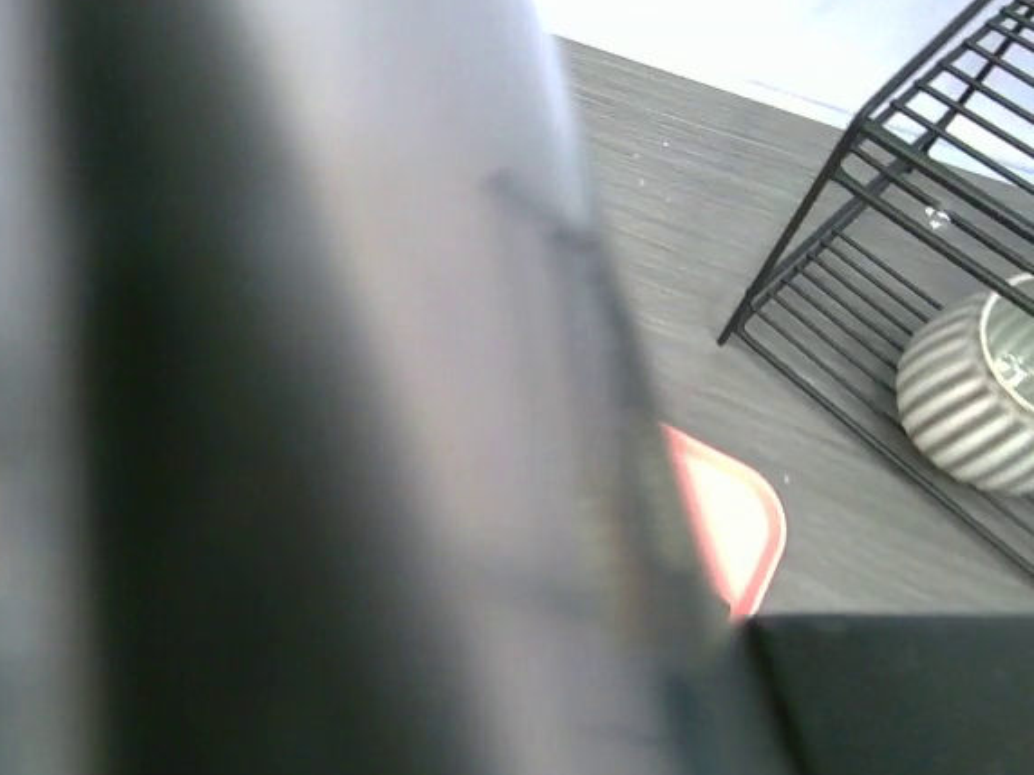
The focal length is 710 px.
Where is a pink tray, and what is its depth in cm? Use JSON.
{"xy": [734, 506], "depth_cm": 37.8}
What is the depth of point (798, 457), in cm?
39.1
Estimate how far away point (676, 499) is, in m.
0.380
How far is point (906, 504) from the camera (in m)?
0.379
